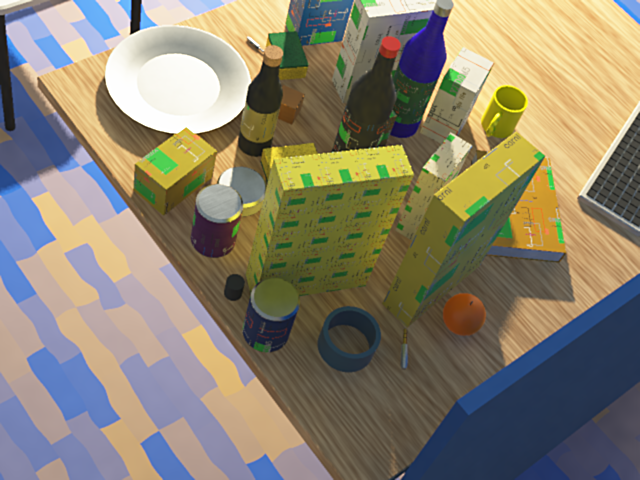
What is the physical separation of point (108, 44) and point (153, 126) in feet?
4.423

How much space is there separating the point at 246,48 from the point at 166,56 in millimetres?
156

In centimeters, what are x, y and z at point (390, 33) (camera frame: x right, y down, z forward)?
(12.3, -36.0, 174.4)

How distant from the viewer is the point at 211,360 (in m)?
2.463

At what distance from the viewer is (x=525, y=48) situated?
6.715ft

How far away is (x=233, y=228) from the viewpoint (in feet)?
5.154

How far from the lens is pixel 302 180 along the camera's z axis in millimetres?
1360

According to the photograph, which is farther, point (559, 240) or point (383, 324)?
point (559, 240)

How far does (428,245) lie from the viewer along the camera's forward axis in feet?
4.796

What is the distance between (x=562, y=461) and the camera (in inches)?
98.05

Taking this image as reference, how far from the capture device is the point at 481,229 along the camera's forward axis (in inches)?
59.15

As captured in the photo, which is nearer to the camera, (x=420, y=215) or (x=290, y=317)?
(x=290, y=317)

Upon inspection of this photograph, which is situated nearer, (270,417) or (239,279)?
(239,279)

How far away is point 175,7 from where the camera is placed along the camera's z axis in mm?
3107

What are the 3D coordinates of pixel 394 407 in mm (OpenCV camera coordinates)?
(115, 258, 1539)

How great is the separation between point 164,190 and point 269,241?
24.5 centimetres

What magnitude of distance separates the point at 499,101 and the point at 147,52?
666mm
